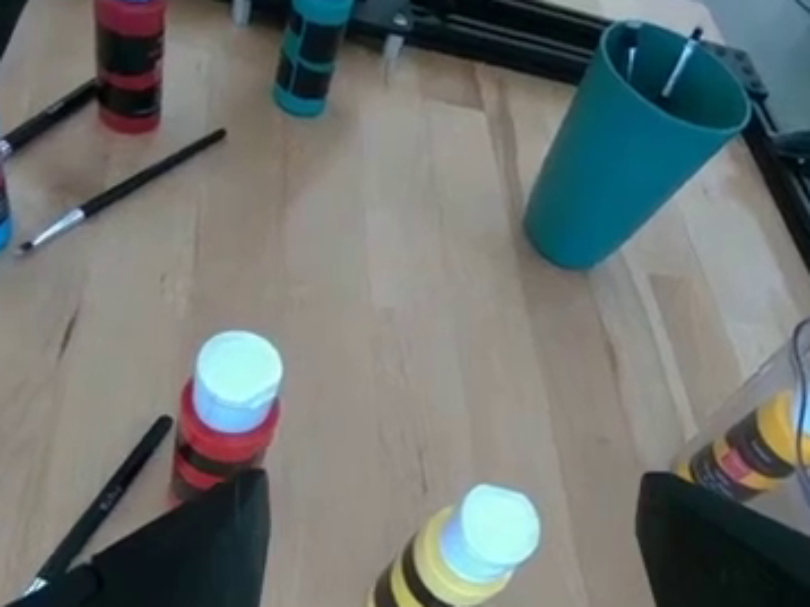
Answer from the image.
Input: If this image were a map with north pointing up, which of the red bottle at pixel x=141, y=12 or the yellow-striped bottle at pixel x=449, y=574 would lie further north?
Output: the red bottle
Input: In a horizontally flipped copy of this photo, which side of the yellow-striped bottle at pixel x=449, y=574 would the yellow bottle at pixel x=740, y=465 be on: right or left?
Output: left
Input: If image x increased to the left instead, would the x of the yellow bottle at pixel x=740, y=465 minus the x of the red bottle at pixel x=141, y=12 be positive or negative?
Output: negative
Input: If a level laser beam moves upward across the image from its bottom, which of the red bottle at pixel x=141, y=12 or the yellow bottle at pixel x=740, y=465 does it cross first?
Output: the yellow bottle
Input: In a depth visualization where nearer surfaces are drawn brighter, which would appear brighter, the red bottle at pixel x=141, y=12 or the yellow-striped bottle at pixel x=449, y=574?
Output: the yellow-striped bottle
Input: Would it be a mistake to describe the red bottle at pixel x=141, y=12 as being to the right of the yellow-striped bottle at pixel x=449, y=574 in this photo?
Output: yes
